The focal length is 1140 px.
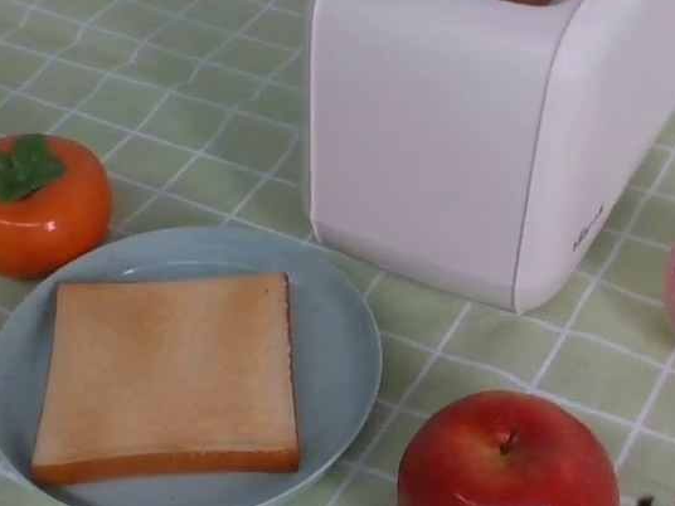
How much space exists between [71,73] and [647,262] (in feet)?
1.261

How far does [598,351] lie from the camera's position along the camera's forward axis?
0.548 metres

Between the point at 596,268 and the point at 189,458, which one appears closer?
the point at 189,458

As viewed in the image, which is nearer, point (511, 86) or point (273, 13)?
point (511, 86)

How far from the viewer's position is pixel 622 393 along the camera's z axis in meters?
0.529

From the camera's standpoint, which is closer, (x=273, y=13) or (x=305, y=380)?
(x=305, y=380)

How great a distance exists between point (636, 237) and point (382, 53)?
0.204 meters

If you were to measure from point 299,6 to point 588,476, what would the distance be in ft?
1.506

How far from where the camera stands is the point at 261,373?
0.503 metres

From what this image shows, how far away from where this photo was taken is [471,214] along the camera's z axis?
49.7 centimetres

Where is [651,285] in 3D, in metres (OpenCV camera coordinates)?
(0.152, 0.016, 0.578)

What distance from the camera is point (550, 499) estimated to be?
407mm

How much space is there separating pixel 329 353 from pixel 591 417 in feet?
0.399

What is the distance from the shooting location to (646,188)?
0.632 meters

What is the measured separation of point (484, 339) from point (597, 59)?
156 millimetres

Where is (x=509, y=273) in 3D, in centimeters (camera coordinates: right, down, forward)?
(7.5, 0.9, 51.1)

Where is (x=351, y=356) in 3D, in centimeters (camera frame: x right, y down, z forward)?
(0.7, 4.9, 54.0)

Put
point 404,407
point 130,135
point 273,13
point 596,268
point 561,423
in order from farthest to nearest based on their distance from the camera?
point 273,13
point 130,135
point 596,268
point 404,407
point 561,423

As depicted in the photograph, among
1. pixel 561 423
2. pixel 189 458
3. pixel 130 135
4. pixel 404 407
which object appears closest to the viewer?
pixel 561 423

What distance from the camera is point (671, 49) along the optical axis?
57.0cm

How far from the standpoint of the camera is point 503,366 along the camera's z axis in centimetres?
54.3

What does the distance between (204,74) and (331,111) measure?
0.255 meters

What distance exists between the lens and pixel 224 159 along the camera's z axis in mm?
669
